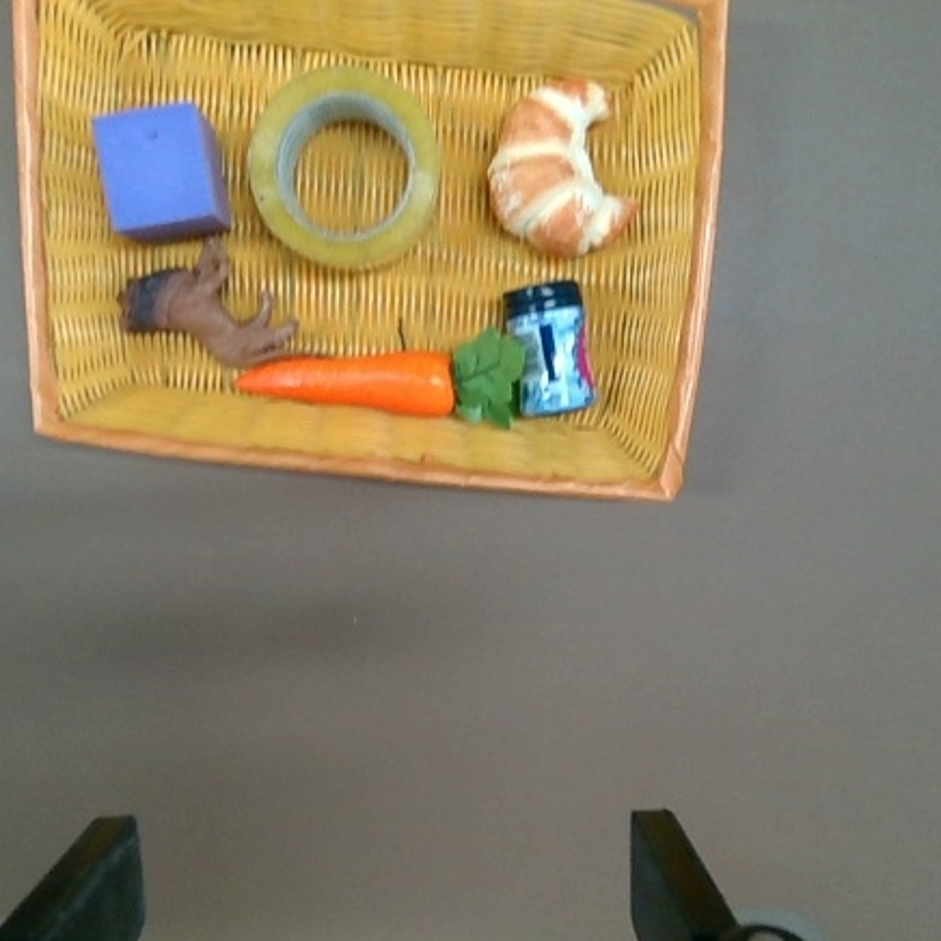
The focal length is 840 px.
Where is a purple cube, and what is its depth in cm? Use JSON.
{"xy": [158, 152], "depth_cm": 46.8}
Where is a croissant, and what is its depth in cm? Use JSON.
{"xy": [551, 203], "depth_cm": 49.5}
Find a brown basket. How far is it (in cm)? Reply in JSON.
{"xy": [147, 393], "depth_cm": 53.2}
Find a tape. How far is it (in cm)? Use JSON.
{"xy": [324, 98], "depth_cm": 49.1}
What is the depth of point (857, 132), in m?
0.521
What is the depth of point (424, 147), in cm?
49.8
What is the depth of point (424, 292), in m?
0.545
